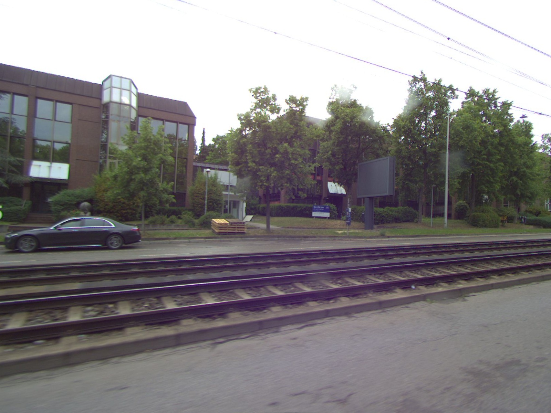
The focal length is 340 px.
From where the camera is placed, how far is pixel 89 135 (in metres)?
29.3

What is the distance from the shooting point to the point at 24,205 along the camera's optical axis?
83.7 feet

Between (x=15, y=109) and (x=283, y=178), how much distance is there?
1092 inches

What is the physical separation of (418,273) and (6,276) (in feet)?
28.7

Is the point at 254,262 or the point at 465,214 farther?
the point at 465,214

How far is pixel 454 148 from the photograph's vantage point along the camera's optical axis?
3439 cm

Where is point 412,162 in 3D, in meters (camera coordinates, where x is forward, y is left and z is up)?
(33.48, -13.77, 4.20)

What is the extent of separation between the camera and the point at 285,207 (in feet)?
115

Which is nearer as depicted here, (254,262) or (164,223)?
(254,262)

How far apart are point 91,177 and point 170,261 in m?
23.8

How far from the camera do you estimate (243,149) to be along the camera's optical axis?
2314 cm

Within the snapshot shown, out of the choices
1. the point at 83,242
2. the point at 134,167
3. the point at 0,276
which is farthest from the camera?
the point at 134,167

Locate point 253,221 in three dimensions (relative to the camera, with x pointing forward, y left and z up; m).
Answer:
(31.03, 1.99, -1.27)

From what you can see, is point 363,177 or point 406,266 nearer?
point 406,266

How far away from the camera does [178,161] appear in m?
37.7

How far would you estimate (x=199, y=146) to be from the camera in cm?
5299

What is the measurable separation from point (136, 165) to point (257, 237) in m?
8.17

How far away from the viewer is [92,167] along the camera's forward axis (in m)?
29.4

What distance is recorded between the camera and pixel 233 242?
62.3 ft

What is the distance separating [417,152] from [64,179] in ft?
102

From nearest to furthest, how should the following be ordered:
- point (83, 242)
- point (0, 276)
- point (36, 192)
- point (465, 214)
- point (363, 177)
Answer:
1. point (0, 276)
2. point (83, 242)
3. point (363, 177)
4. point (36, 192)
5. point (465, 214)

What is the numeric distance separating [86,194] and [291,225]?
15057 millimetres

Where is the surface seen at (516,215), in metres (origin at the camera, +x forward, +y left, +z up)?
(48.24, -35.50, -1.32)
